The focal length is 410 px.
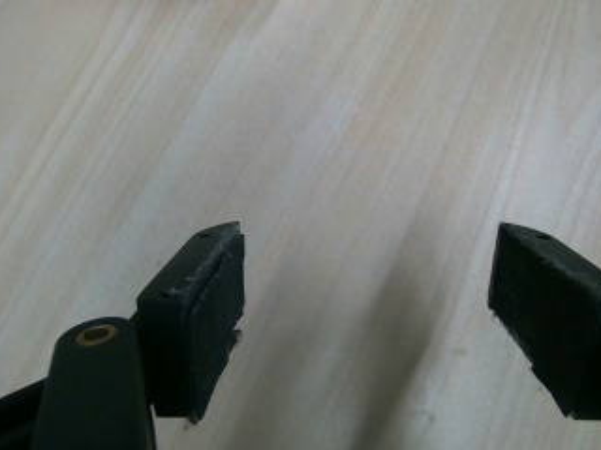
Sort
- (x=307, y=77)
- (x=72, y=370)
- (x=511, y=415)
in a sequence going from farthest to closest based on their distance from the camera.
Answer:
(x=307, y=77), (x=511, y=415), (x=72, y=370)

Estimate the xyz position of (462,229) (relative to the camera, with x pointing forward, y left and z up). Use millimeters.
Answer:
(132, -54, -2)

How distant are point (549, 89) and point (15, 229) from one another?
18.6 cm

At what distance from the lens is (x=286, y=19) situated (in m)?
0.146

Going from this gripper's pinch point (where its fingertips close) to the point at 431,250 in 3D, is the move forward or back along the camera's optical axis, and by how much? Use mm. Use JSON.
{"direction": "forward", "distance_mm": 19}

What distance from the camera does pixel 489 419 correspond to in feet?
0.399

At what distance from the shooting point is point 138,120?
0.139 meters

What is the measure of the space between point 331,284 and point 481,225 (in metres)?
0.054

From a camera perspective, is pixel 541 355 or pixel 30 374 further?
pixel 30 374

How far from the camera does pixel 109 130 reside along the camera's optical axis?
138 mm

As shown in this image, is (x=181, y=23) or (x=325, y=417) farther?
(x=181, y=23)

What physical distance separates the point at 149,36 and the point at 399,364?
5.43 inches

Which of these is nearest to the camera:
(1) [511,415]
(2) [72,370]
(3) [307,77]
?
(2) [72,370]

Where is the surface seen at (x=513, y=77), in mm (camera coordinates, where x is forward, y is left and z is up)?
(142, -78, 54)

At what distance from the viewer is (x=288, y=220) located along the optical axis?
0.133 metres

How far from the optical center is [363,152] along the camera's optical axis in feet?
0.450

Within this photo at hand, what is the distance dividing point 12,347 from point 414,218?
12.8cm

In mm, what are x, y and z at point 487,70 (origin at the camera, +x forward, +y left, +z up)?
(143, -68, 56)

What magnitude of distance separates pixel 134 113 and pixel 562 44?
0.514ft

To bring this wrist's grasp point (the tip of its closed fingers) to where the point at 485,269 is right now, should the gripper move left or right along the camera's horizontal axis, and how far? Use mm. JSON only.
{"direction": "right", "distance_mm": 43}

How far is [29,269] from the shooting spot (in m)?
0.130

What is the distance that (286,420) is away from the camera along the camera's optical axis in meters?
0.122

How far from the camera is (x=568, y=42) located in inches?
5.73

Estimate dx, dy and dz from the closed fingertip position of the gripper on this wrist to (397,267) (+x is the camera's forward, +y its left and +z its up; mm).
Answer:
(18, -13, -6)

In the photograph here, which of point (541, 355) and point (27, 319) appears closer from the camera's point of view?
point (541, 355)

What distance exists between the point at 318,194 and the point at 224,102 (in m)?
0.045

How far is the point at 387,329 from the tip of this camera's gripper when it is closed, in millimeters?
30
